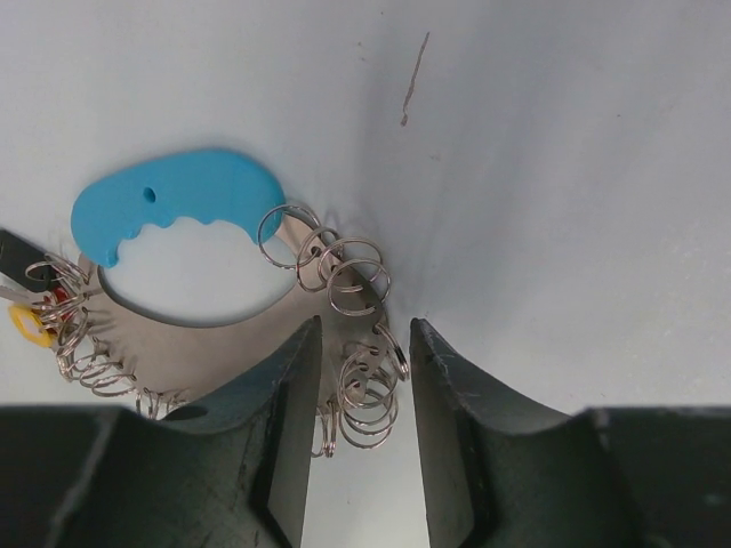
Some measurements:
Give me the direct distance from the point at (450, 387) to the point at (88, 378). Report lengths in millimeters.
231 mm
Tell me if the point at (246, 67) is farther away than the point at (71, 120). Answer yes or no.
no
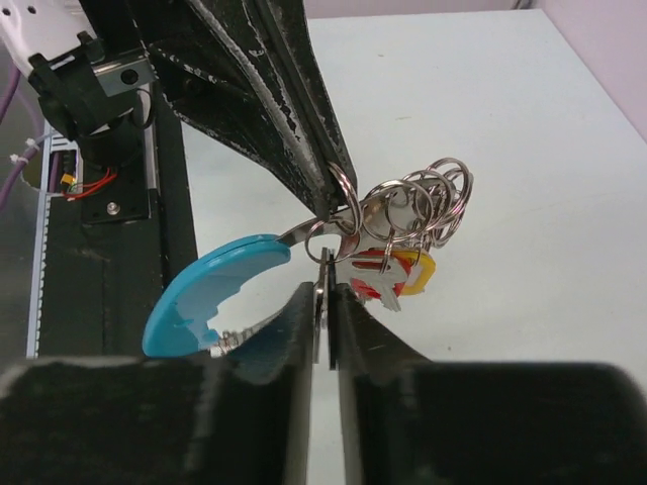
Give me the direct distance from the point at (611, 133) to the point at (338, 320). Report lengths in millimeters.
711 mm
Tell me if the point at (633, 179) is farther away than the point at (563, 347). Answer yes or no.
yes
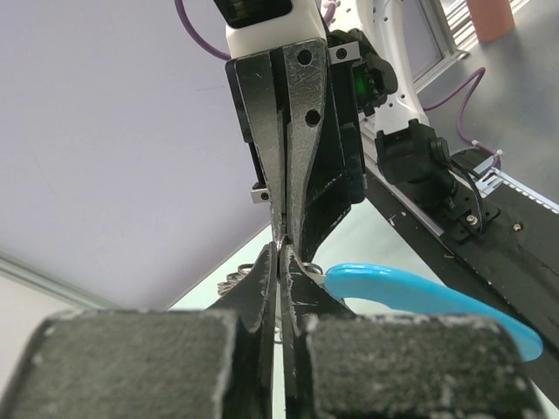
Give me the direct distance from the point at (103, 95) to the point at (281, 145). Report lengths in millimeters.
572 mm
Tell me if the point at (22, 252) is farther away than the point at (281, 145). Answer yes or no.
yes
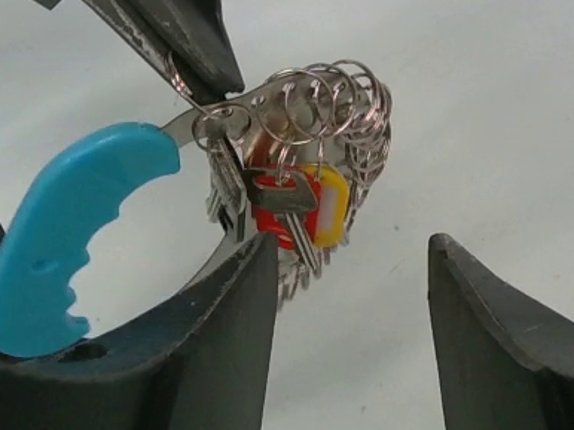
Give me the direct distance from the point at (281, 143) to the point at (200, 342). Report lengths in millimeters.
88 mm
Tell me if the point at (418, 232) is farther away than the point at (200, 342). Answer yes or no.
yes
